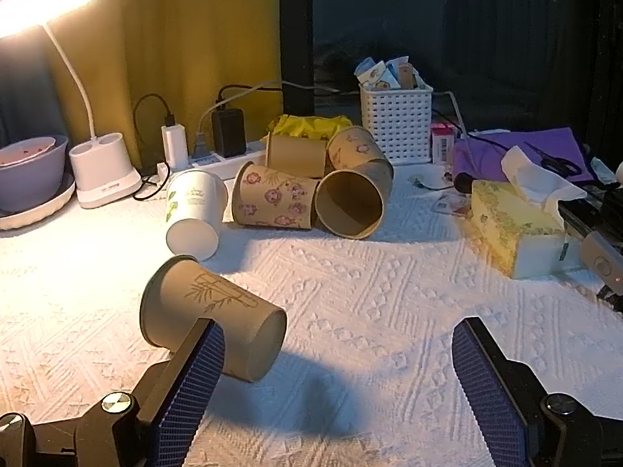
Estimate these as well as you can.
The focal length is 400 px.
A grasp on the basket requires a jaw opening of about 9.8 cm.
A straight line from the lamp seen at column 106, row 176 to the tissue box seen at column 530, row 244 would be 55.8 cm long.
